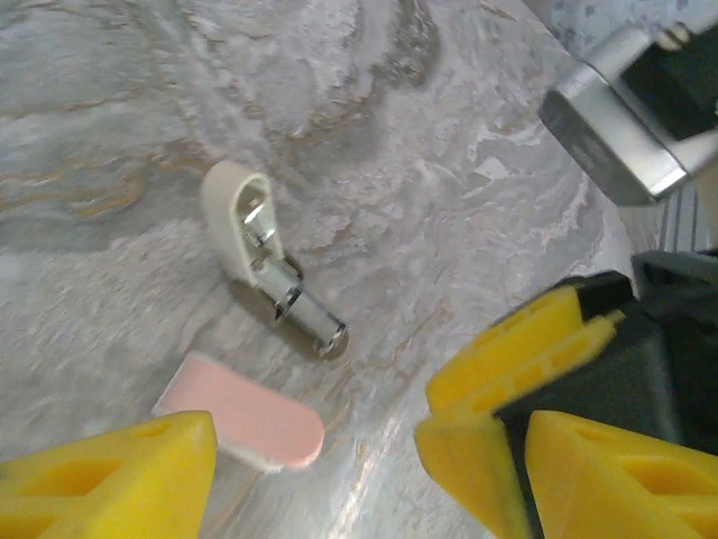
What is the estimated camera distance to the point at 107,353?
182 mm

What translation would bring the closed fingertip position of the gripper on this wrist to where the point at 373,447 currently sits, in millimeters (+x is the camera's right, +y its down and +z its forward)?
(3, 57, 135)

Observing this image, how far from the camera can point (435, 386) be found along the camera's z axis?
0.157 meters

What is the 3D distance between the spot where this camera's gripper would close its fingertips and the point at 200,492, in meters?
0.036

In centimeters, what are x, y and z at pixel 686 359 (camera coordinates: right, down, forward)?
(6.7, 1.9, 9.1)

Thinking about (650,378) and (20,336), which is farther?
(20,336)

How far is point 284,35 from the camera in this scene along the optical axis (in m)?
0.280

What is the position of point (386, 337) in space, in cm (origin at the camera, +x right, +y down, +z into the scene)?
(1.3, 3.8, 25.1)

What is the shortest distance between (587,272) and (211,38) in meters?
0.326

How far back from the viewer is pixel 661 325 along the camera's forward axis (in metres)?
0.092

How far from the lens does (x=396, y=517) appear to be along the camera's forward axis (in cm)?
22.3

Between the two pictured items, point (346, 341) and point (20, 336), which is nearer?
point (20, 336)

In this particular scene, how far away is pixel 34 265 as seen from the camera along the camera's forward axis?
17.9cm

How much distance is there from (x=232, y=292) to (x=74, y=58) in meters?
0.138

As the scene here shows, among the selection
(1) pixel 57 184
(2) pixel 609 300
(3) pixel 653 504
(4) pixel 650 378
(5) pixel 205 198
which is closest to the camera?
(3) pixel 653 504

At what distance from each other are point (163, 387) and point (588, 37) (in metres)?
0.571

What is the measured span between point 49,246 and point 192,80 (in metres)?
0.116

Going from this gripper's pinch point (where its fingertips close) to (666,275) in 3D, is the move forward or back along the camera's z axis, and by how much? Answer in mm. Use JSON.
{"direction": "forward", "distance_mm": 28}

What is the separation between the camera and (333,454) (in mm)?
216

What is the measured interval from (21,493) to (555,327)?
139 millimetres

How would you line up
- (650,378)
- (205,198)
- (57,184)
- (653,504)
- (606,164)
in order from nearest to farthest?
(653,504) → (650,378) → (606,164) → (205,198) → (57,184)

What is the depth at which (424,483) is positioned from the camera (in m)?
0.236

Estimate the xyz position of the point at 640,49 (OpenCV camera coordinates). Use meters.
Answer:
(0.064, -0.051, 0.101)

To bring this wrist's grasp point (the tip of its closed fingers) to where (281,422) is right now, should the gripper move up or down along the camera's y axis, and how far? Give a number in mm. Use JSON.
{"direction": "down", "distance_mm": 24}

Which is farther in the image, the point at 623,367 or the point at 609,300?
the point at 609,300

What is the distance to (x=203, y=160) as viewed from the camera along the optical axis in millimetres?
229

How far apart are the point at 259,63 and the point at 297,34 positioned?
42 millimetres
